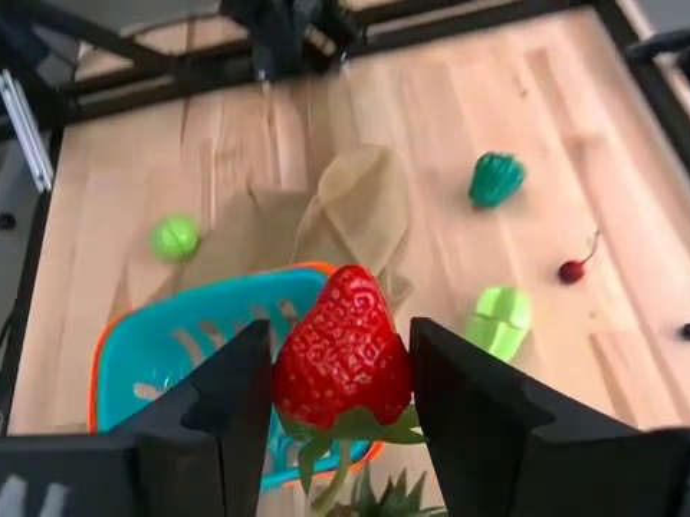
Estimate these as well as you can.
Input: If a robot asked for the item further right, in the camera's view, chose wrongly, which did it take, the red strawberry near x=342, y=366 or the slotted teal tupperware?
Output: the slotted teal tupperware
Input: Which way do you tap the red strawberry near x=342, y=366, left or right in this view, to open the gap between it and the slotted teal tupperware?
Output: right
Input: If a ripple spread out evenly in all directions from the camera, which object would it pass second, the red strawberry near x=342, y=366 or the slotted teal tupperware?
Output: the slotted teal tupperware
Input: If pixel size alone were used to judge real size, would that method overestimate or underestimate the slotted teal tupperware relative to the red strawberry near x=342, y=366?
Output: underestimate
